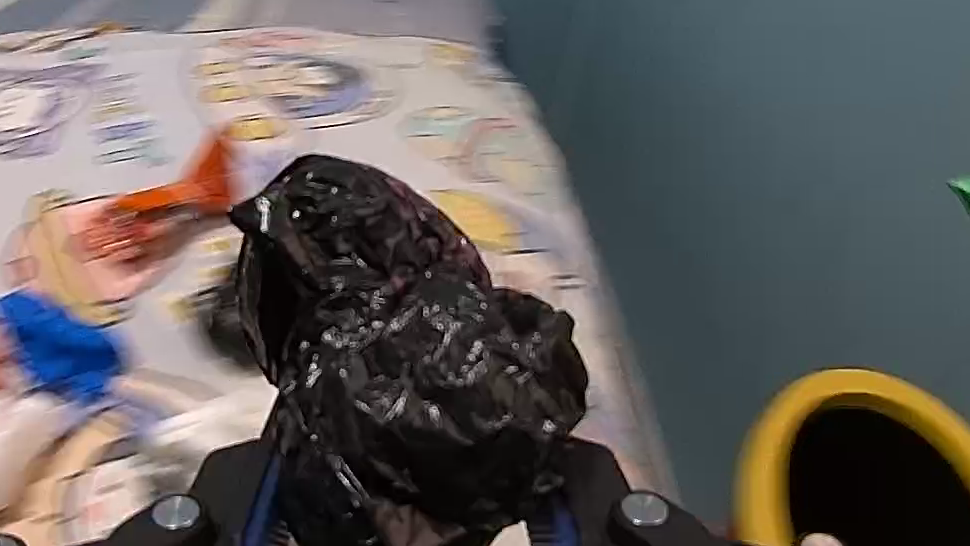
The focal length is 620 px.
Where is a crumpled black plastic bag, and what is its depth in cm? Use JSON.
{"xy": [407, 355], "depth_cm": 8.5}
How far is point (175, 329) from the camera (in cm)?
39.4
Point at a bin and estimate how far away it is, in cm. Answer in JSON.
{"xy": [897, 395], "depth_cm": 35.2}
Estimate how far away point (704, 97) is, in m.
0.933
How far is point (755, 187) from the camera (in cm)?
76.7
